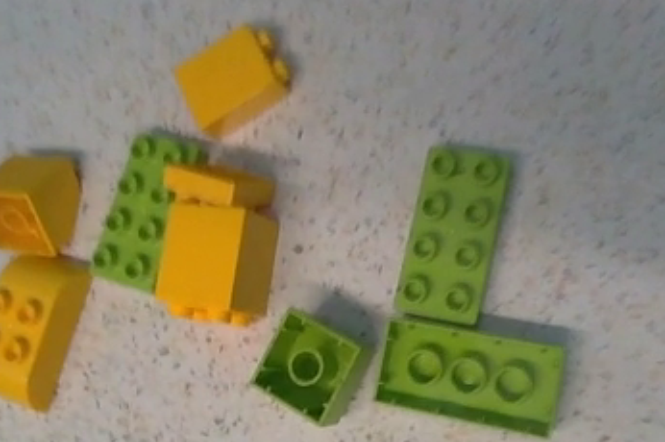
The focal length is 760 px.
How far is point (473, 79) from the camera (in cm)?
29.7
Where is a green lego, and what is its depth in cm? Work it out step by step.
Location: (129, 245)
Endpoints: (122, 283), (172, 140)
Span in pixels = sqrt((172 - 122)**2 + (283 - 140)**2) = 151 px
Real span ~ 6.3 cm
Depth = focal length * real span / span in pixels = 760 * 6.3 / 151 = 31.7 cm
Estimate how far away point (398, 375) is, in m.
0.276
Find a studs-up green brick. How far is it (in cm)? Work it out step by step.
Location: (450, 248)
Endpoints: (434, 318), (472, 149)
Span in pixels = sqrt((472 - 434)**2 + (318 - 149)**2) = 173 px
Real span ~ 6.4 cm
Depth = focal length * real span / span in pixels = 760 * 6.4 / 173 = 28.1 cm
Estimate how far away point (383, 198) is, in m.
0.297
